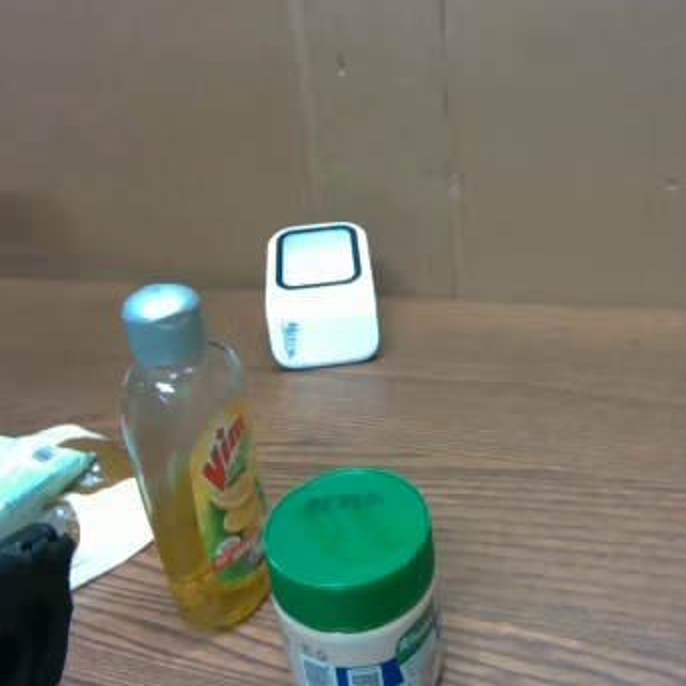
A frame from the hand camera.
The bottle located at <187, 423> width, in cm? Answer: 5.0
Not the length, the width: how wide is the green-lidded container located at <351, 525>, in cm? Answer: 6.0
